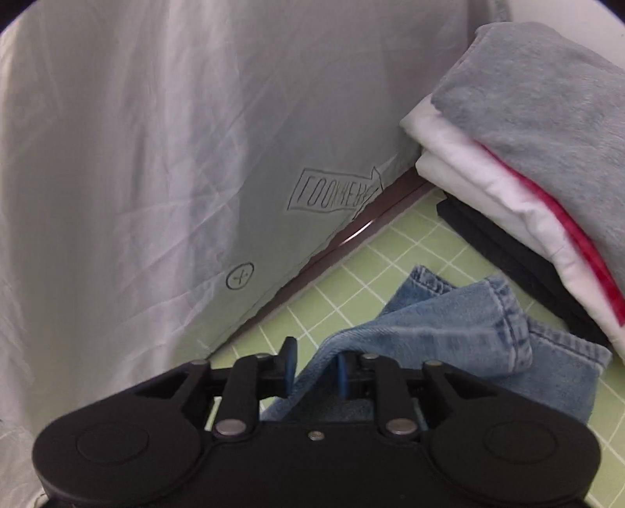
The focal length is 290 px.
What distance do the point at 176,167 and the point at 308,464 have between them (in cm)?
19.5

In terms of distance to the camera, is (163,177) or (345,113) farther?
(345,113)

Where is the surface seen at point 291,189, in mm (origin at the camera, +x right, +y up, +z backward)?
(-22, 65, -224)

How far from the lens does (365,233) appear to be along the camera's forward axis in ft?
1.119

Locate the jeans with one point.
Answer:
(449,324)

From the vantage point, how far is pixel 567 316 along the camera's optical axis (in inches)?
6.57

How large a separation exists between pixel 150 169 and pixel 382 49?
0.217 meters

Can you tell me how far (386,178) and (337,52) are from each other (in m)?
0.157

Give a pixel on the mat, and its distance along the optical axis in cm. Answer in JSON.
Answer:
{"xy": [409, 234], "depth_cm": 31.6}

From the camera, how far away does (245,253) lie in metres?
0.231

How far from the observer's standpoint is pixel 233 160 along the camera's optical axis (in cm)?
18.3

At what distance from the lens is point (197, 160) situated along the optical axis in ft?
0.580

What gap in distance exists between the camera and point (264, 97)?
16.7cm

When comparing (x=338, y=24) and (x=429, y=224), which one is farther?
(x=429, y=224)

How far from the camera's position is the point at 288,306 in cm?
31.4

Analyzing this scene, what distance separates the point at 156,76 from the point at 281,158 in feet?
0.367

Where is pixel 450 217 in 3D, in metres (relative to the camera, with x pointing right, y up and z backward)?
(0.142, 0.058, -0.288)

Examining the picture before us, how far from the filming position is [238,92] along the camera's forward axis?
0.158 metres

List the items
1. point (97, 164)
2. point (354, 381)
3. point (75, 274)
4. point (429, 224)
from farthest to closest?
point (429, 224)
point (75, 274)
point (97, 164)
point (354, 381)
